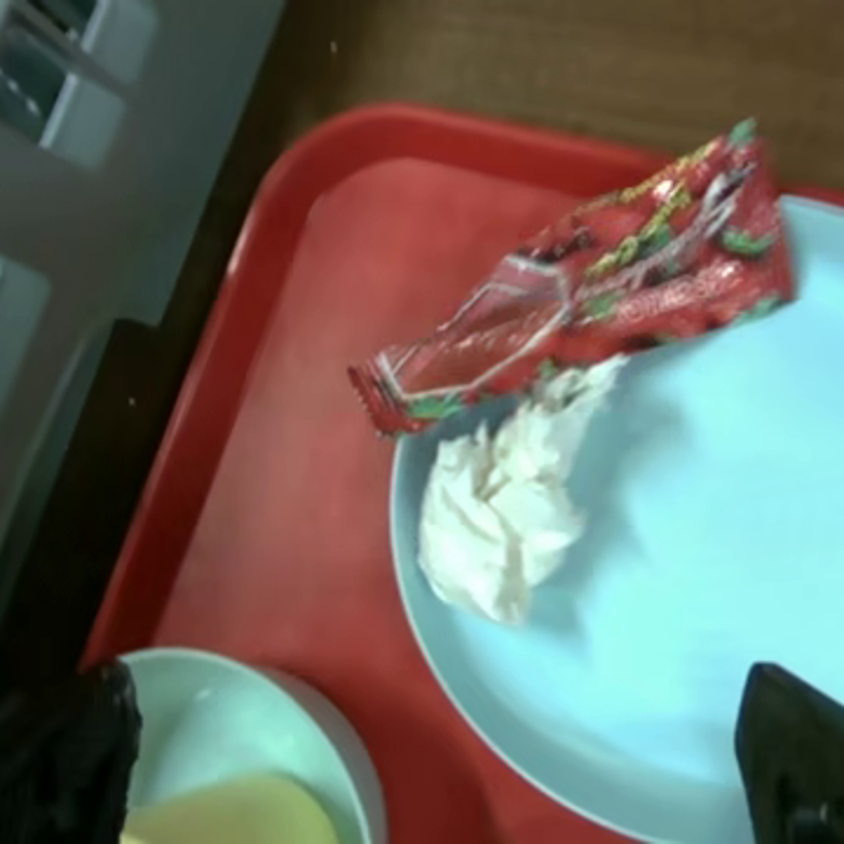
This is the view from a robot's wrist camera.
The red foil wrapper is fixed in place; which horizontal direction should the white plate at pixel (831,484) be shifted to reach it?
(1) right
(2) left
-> 2
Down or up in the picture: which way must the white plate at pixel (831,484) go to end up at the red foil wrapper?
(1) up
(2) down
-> 1
